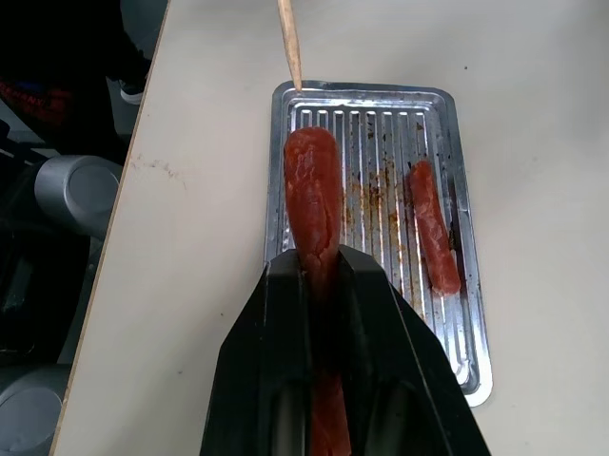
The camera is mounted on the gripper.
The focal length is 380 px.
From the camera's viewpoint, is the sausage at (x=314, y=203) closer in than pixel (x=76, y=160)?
Yes
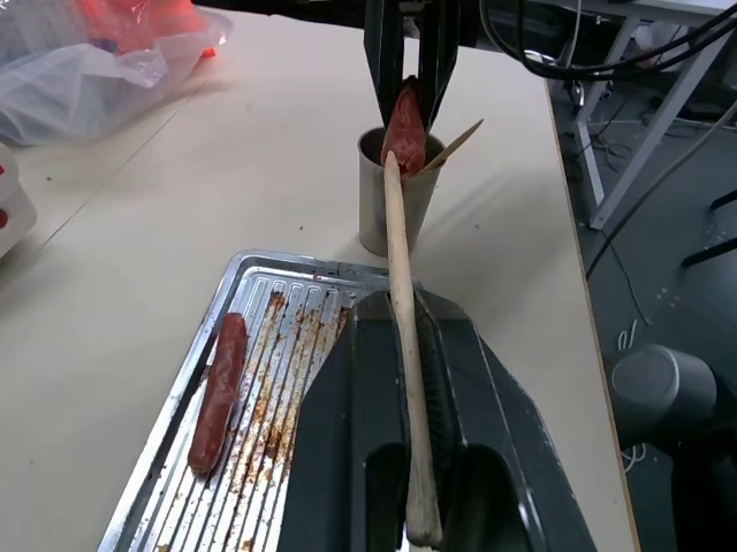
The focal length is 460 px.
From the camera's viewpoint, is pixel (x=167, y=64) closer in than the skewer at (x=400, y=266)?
No
